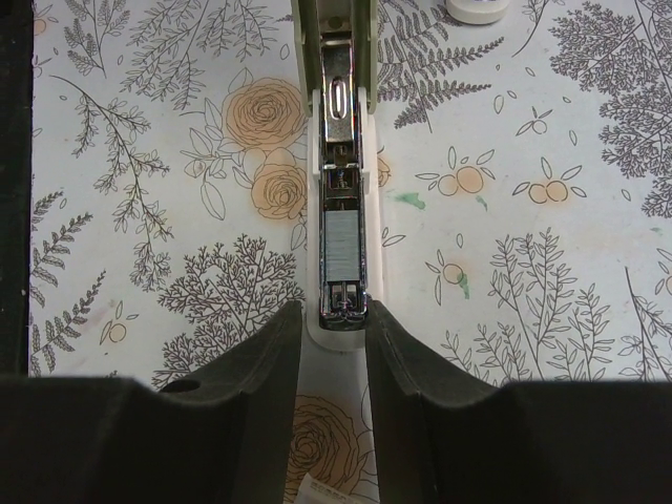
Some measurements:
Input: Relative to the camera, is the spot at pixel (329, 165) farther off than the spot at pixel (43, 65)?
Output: no
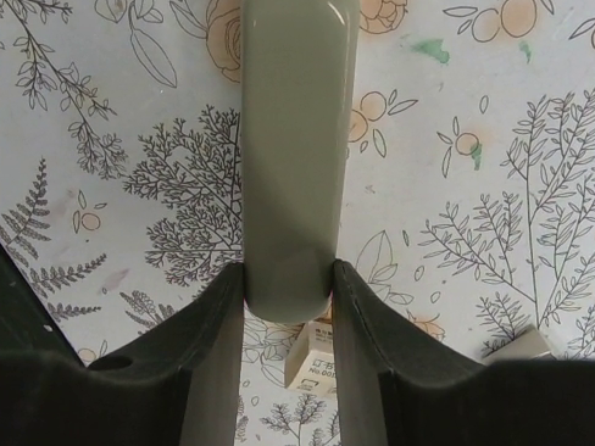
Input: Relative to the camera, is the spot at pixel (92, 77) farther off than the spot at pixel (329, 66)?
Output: yes
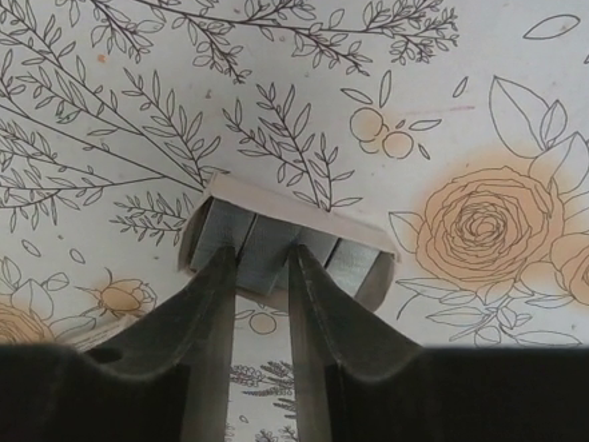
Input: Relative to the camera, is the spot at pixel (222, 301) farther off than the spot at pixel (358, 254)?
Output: no
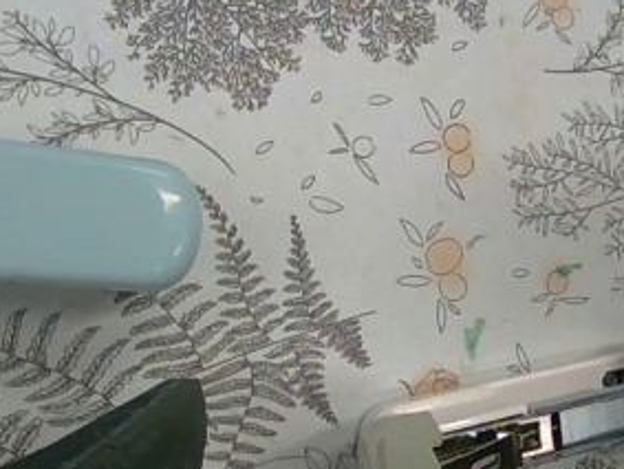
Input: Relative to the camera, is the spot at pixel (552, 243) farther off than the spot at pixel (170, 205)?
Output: yes
